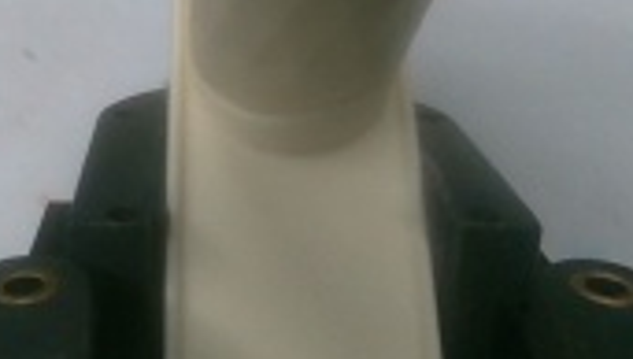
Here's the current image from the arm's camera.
* **the cream handle seen at (309, 305) distance to camera (millimetres):** 82
* **the point at (305, 201) distance to camera (millimetres):** 88
* **the point at (475, 231) distance to camera (millimetres):** 81
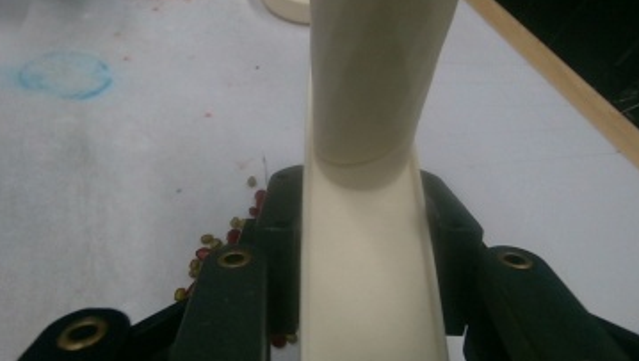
* **the brush seen at (371, 269) distance to camera (millimetres):** 80
* **the point at (579, 82) distance to camera (millimetres):** 419
* **the point at (136, 54) distance to camera (millimetres):** 254
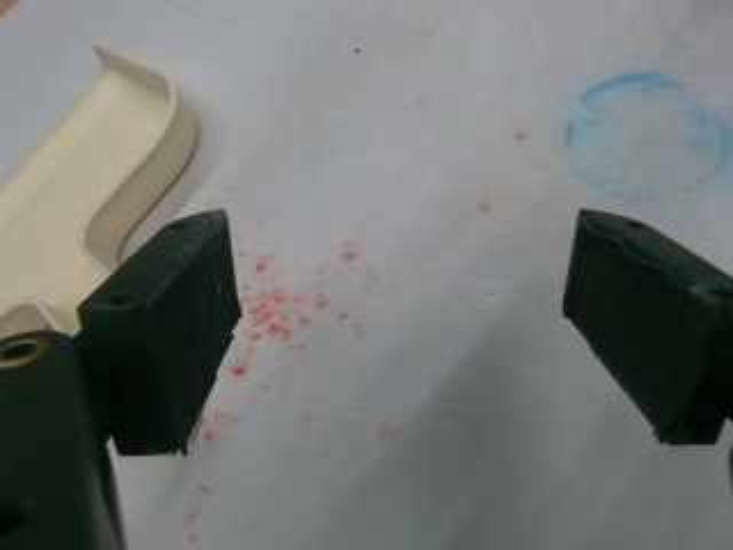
* **the dustpan seen at (37, 230) distance to camera (millimetres):** 221
* **the point at (631, 276) distance to camera (millimetres):** 85
* **the point at (731, 381) distance to camera (millimetres):** 72
